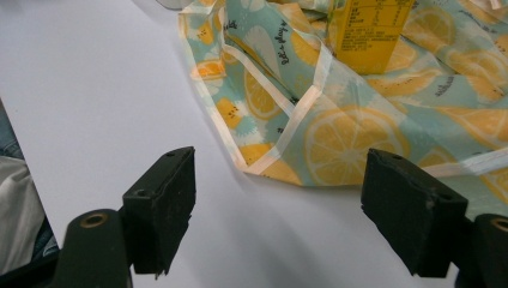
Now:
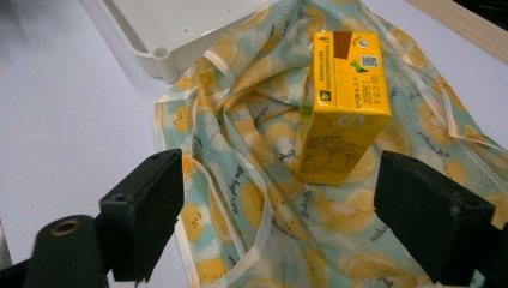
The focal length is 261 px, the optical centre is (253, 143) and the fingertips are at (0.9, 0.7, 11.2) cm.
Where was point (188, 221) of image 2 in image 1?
[225, 112]
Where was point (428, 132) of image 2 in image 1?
[469, 10]
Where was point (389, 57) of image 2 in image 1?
out of view
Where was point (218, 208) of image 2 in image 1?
[260, 86]
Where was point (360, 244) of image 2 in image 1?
[424, 100]
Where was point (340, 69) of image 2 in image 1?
out of view
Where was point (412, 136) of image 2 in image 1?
[453, 14]
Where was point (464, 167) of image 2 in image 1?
out of view
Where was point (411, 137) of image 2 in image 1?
[452, 15]
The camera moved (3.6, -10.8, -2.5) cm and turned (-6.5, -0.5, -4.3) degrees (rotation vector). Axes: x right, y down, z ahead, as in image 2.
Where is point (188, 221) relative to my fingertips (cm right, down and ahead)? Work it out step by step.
In image 1: (225, 112)
Lens distortion: small
With the camera's turn undone = (225, 112) rotated by (6.5, 0.5, 4.3) degrees = (230, 80)
Shift in y = 80 - 221 = -141 px
Pixels from centre = 80 - 143 = -63 px
Depth = (focal length × move down - pixels from centre × move ahead) / shift = (261 × (-10.8) - (-63) × (-2.5)) / (-141) = (-2818.8 - 157.5) / (-141) = -2976.3 / (-141) = 21.1 cm
Right of the camera = (x - centre x) × depth / focal length = (188 - 253) × 21.1 / 261 = -5.3 cm
Down from the camera = (y - centre y) × depth / focal length = (221 - 143) × 21.1 / 261 = 6.3 cm
From the fingertips = (right, down, depth) - fingertips = (-5.3, 6.3, 21.1) - (0.9, 0.7, 11.2) = (-6.2, 5.6, 9.9) cm
Between the fingers? no
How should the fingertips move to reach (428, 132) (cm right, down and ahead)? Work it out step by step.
In image 1: (469, 10)
Lens distortion: small
With the camera's turn undone = (469, 10) rotated by (6.5, 0.5, 4.3) degrees = (498, -13)
Shift in y = -13 - 132 = -145 px
Pixels from centre = -13 - 143 = -156 px
Depth = (focal length × move down - pixels from centre × move ahead) / shift = (261 × (-10.8) - (-156) × (-2.5)) / (-145) = (-2818.8 - 390) / (-145) = -3208.8 / (-145) = 22.1 cm
Right of the camera = (x - centre x) × depth / focal length = (428 - 253) × 22.1 / 261 = 14.8 cm
Down from the camera = (y - centre y) × depth / focal length = (132 - 143) × 22.1 / 261 = -0.9 cm
From the fingertips = (right, down, depth) - fingertips = (14.8, -0.9, 22.1) - (0.9, 0.7, 11.2) = (13.9, -1.6, 10.9) cm
Between the fingers? no
